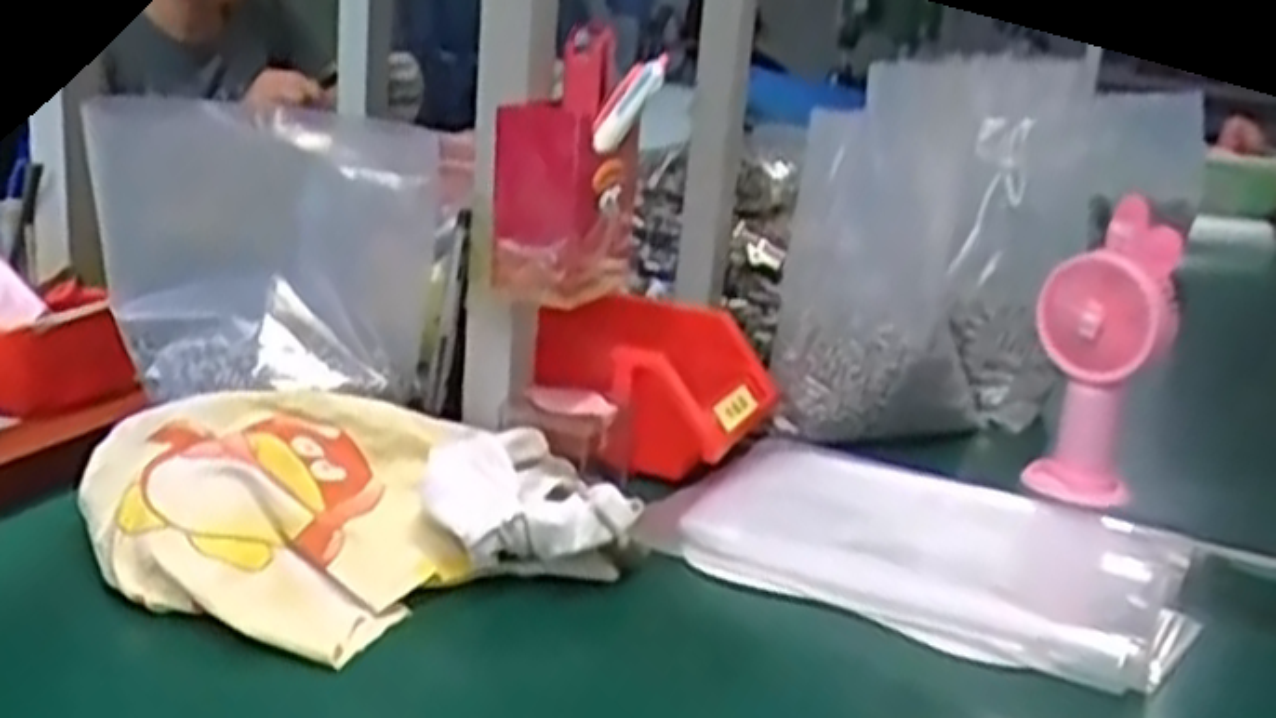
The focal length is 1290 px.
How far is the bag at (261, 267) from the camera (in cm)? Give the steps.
Opposite edges: (101, 249), (435, 249)
Physical span ≈ 18.0 cm
Span in pixels = 435 − 101 = 334 px
Depth = focal length × physical span ÷ span in pixels = 1290 × 18.0 ÷ 334 = 69.5 cm
